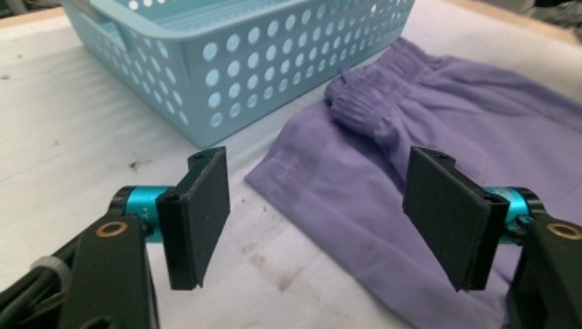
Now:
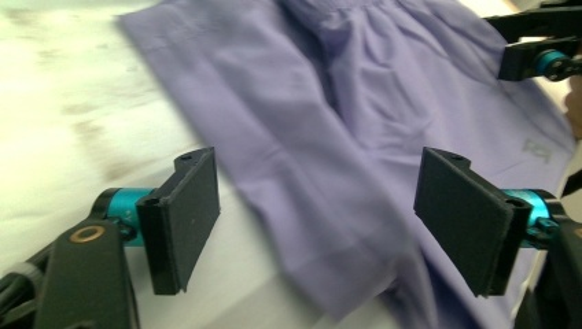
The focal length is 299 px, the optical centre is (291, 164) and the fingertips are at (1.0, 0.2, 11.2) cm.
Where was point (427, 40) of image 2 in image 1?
[455, 107]
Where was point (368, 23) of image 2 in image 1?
[405, 116]
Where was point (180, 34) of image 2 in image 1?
[285, 176]
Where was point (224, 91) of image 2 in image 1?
[326, 207]
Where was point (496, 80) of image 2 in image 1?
[532, 108]
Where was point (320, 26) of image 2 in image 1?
[374, 134]
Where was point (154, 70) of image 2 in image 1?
[276, 207]
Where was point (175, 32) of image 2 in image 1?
[281, 175]
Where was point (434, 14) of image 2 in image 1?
[453, 79]
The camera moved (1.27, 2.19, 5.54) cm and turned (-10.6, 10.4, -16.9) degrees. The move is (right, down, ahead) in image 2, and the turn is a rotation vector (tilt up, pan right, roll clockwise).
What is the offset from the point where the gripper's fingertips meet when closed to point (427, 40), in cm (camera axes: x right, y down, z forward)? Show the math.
In image 1: (455, 107)
Lens distortion: small
Without the rotation = (455, 107) rotated by (10.6, -10.4, 16.9) degrees = (412, 96)
Disparity in y = 96 - 40 = 56 px
Pixels from centre = 96 - 164 = -68 px
Depth = (focal length × move down - pixels from centre × move ahead) / disparity = (299 × 2.19 - (-68) × 5.54) / 56 = (654.81 - (-376.72)) / 56 = 1031.53 / 56 = 18.4 cm
Right of the camera = (x - centre x) × depth / focal length = (427 - 291) × 18.4 / 299 = 8.4 cm
Down from the camera = (y - centre y) × depth / focal length = (40 - 164) × 18.4 / 299 = -7.6 cm
From the fingertips = (right, down, depth) - fingertips = (8.4, -7.6, 18.4) - (1.0, 0.2, 11.2) = (7.4, -7.8, 7.2) cm
Between the fingers? no
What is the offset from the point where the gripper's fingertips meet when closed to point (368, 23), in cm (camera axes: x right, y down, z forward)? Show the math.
In image 1: (405, 116)
Lens distortion: small
Without the rotation = (405, 116) rotated by (10.6, -10.4, 16.9) degrees = (367, 89)
Disparity in y = 89 - 23 = 66 px
Pixels from centre = 89 - 164 = -75 px
Depth = (focal length × move down - pixels from centre × move ahead) / disparity = (299 × 2.19 - (-75) × 5.54) / 66 = (654.81 - (-415.5)) / 66 = 1070.31 / 66 = 16.2 cm
Right of the camera = (x - centre x) × depth / focal length = (368 - 291) × 16.2 / 299 = 4.2 cm
Down from the camera = (y - centre y) × depth / focal length = (23 - 164) × 16.2 / 299 = -7.6 cm
From the fingertips = (right, down, depth) - fingertips = (4.2, -7.6, 16.2) - (1.0, 0.2, 11.2) = (3.2, -7.8, 5.0) cm
Between the fingers? no
